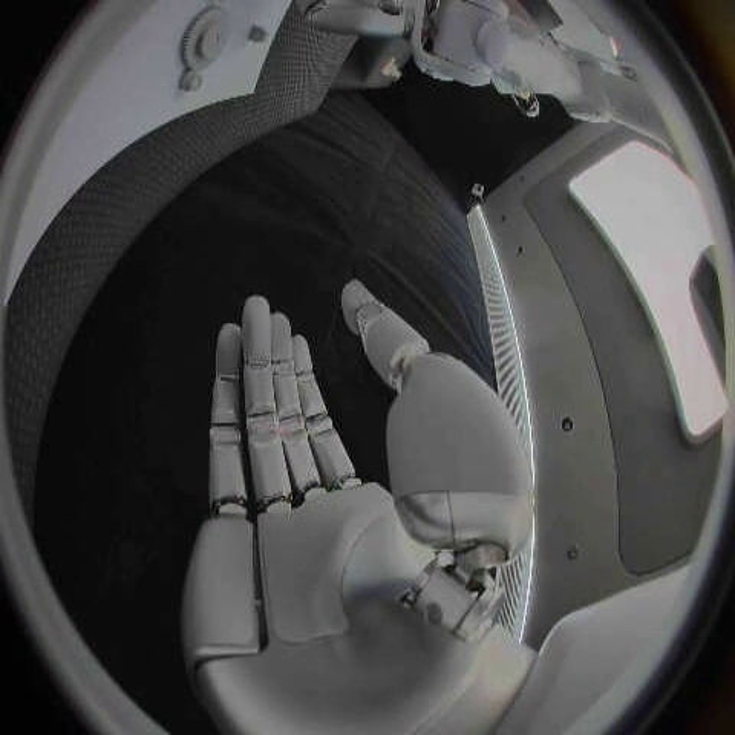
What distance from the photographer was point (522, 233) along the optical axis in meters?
1.718
